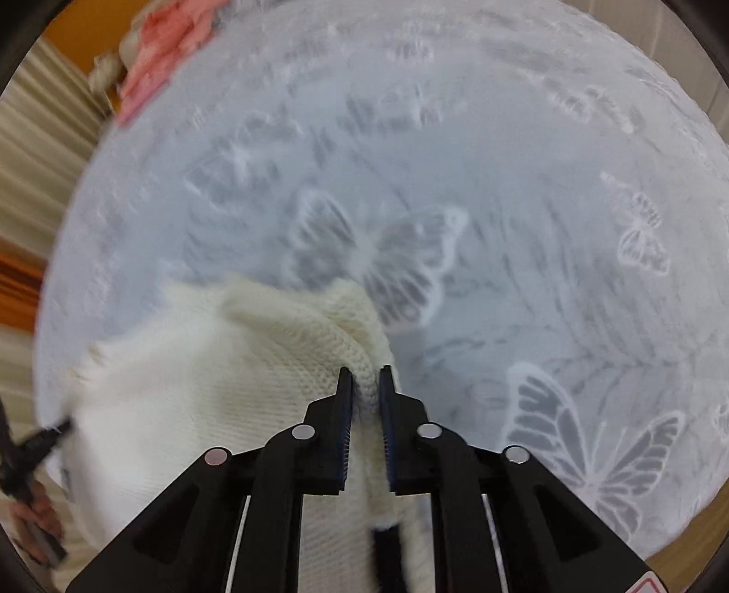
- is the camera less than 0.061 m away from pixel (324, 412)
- No.
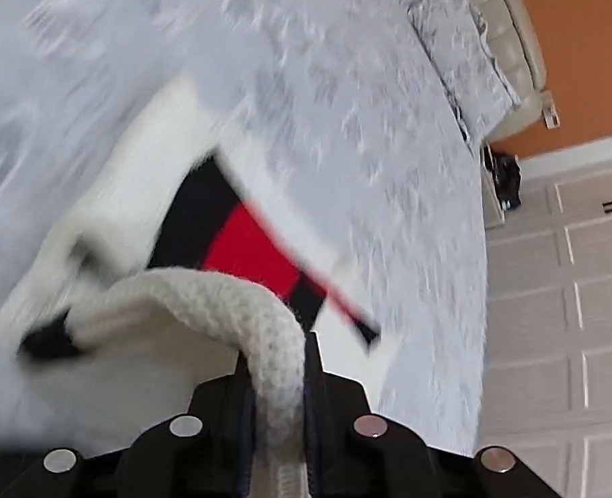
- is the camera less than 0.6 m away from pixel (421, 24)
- No.
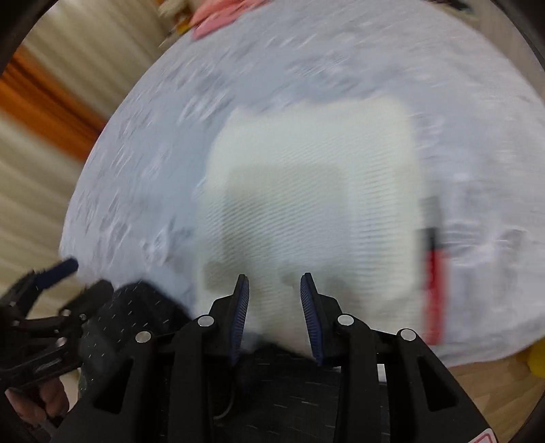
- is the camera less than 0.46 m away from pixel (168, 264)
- Yes.
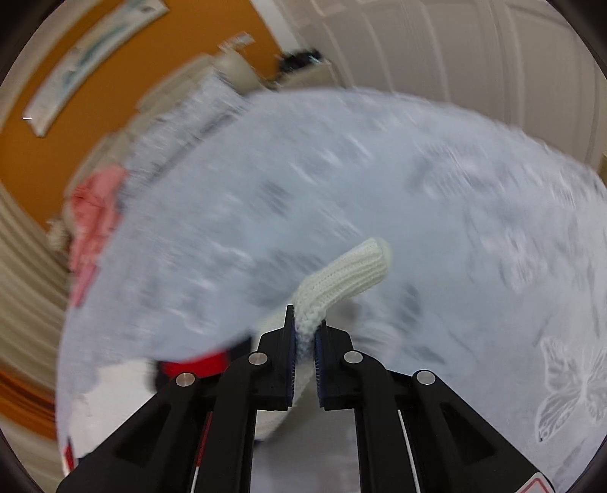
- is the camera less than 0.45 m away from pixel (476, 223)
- Yes.
